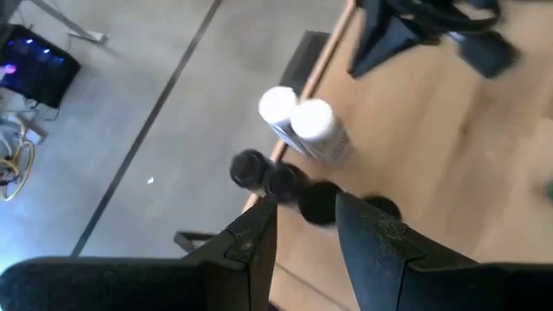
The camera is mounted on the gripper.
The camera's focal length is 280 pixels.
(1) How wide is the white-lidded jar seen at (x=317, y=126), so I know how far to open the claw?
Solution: 4.4 cm
